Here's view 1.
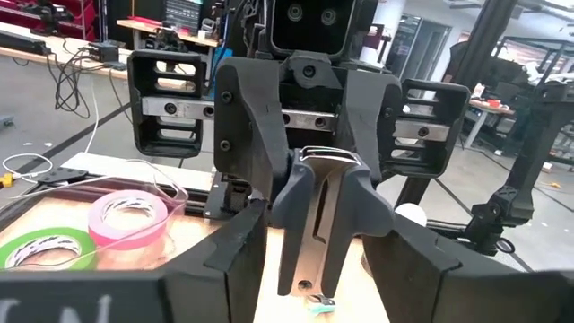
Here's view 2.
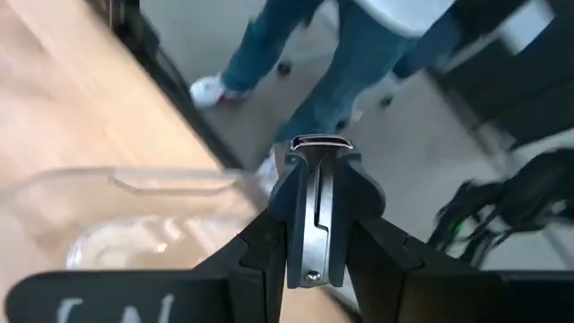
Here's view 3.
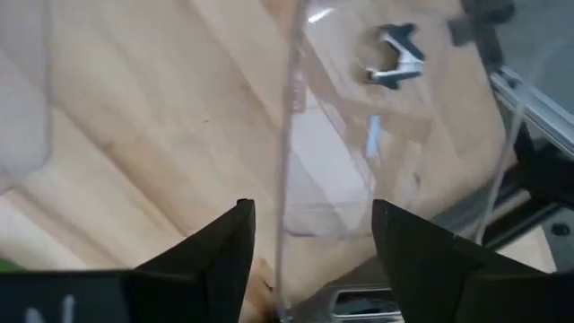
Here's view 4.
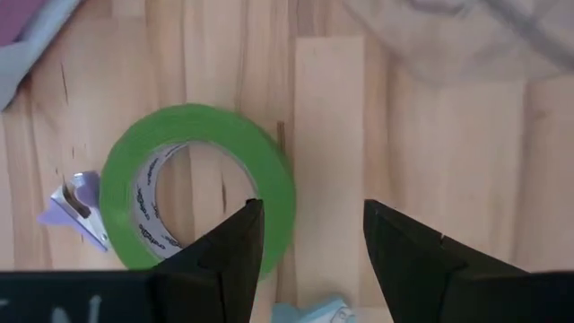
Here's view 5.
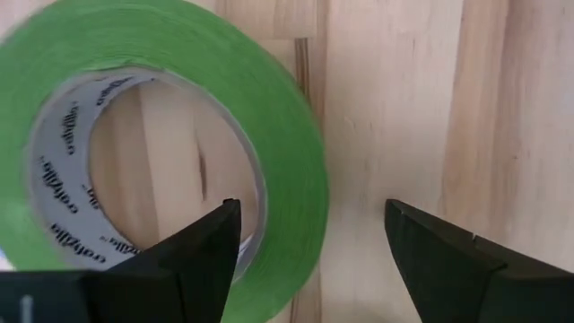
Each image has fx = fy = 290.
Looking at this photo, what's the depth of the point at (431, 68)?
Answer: Roughly 9.6 cm.
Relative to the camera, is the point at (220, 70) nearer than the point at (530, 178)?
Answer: Yes.
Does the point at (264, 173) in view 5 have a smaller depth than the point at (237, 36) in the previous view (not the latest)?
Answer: Yes.
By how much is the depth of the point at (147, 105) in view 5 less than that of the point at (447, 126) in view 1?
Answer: 5.8 cm.
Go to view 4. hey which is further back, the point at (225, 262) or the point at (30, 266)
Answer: The point at (30, 266).
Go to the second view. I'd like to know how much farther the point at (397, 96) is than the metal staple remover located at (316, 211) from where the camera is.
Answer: Roughly 166.9 cm.
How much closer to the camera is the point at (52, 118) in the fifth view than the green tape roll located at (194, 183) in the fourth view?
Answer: 10.1 cm.
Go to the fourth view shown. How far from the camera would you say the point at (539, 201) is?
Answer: Roughly 17.3 cm.
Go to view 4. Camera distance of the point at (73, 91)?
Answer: Roughly 19.4 cm.
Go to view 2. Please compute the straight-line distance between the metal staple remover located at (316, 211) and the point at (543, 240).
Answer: Roughly 222.2 cm.
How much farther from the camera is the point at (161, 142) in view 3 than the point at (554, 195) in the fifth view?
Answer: 15.6 cm.
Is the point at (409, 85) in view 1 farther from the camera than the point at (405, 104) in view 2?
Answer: No.
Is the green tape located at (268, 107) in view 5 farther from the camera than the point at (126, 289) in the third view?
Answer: Yes.
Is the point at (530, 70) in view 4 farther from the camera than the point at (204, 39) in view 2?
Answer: No.
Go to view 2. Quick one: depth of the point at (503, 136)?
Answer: Roughly 210.5 cm.
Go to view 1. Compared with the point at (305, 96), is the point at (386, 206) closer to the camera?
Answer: Yes.
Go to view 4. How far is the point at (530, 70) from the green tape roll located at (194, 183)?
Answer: Roughly 21.5 cm.
